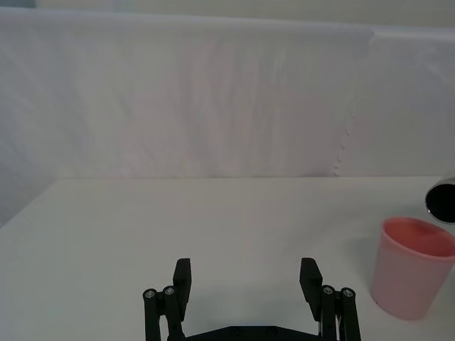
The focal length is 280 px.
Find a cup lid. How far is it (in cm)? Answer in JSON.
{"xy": [413, 266], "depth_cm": 27.1}
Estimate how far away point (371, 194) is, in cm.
57.1
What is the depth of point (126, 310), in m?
0.301
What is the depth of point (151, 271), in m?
0.354
